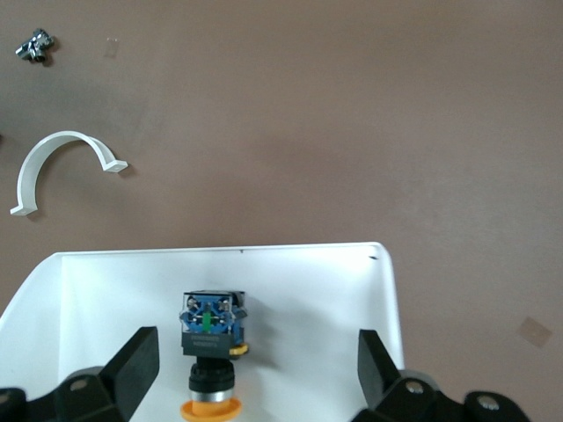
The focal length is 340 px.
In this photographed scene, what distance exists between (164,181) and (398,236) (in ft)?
1.090

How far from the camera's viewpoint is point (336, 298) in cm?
23.4

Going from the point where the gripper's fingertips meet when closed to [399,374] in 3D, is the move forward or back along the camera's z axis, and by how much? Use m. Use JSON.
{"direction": "back", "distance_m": 0.049}

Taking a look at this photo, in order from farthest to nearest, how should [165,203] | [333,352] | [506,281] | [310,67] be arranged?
[165,203], [310,67], [506,281], [333,352]

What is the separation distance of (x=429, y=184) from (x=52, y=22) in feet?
2.109

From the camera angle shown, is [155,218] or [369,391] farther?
[155,218]

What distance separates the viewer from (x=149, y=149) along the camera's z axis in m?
0.503

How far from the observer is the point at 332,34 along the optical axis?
458mm

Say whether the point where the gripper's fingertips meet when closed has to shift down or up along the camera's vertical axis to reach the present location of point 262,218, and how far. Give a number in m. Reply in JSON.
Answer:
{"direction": "up", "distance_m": 0.052}

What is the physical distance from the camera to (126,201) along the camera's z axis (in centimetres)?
50.4

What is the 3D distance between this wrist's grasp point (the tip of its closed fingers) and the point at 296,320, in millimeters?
79

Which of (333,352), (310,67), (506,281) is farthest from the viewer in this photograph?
(310,67)

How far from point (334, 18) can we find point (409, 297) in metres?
0.381

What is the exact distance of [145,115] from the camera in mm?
508

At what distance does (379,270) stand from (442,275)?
0.226 meters

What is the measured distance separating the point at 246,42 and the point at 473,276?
1.413 ft

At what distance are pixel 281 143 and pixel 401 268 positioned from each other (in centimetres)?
22.4

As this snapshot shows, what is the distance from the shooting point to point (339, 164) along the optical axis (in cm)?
44.4

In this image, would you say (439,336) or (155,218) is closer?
(439,336)

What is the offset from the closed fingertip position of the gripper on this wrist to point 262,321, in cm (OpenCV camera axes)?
(-0.4, 1.8, 7.9)

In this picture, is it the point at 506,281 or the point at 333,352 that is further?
the point at 506,281

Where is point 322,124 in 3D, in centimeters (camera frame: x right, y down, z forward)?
(5.1, -11.7, 45.2)

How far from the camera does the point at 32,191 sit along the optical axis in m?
0.536

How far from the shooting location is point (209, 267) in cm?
25.1

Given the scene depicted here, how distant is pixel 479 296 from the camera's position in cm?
39.9

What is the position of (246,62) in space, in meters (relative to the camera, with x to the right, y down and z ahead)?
(-0.052, -0.212, 0.481)

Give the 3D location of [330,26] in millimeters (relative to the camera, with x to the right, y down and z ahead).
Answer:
(63, -252, 459)
